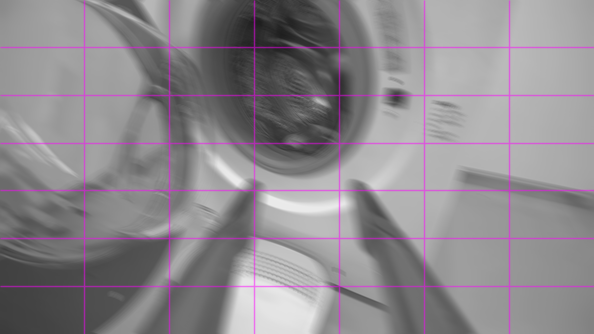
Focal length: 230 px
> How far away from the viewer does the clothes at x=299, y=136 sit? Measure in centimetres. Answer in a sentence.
The camera is separated from the clothes at x=299, y=136 by 48.6 centimeters.
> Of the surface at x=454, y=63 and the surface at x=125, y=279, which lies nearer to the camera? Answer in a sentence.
In the depth comparison of the surface at x=454, y=63 and the surface at x=125, y=279, the closer one is the surface at x=454, y=63.
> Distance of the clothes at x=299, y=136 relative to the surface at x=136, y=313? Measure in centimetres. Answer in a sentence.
The surface at x=136, y=313 and the clothes at x=299, y=136 sit about 53.2 centimeters from each other.
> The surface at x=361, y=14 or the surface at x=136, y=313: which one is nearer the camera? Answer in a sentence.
Looking at the surface at x=361, y=14 and the surface at x=136, y=313, the camera sits closer to the surface at x=361, y=14.
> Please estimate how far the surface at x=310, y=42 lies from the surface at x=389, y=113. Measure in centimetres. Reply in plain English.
Straight-line distance, the surface at x=310, y=42 to the surface at x=389, y=113: 45.0 centimeters.
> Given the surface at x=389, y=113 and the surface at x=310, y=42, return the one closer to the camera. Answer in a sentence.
Measured from the camera, the closer of the surface at x=389, y=113 and the surface at x=310, y=42 is the surface at x=389, y=113.
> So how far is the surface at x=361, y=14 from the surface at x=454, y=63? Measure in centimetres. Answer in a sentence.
The surface at x=454, y=63 lies at a distance from the surface at x=361, y=14 of about 11.3 centimeters.
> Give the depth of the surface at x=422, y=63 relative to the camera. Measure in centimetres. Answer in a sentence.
The surface at x=422, y=63 appears at a camera distance of 24.7 centimeters.
